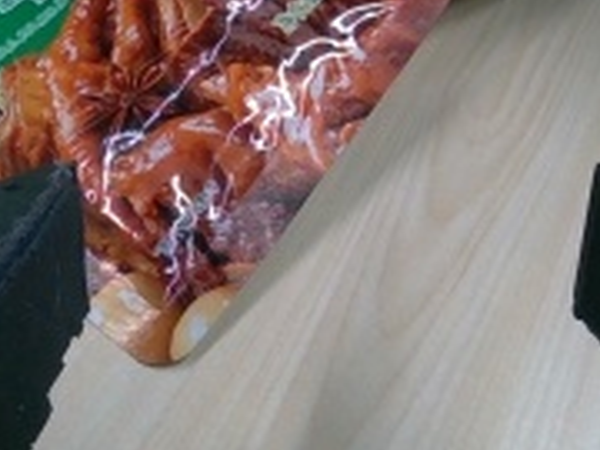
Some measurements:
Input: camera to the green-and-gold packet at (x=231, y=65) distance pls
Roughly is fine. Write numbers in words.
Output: Twenty-one centimetres.
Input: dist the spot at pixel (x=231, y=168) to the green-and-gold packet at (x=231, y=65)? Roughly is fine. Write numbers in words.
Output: Three centimetres.
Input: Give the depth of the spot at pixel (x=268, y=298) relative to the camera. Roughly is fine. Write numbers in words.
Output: Twenty centimetres.
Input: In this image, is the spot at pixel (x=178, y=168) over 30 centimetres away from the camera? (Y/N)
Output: N.
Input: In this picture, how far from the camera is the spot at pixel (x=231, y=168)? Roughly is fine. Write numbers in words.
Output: Twenty centimetres.
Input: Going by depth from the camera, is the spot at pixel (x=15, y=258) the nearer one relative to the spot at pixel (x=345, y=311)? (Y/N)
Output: Y.
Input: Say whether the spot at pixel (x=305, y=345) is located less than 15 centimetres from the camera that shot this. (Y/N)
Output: N.
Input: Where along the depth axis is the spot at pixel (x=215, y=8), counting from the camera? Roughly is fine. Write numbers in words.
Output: Twenty-two centimetres.
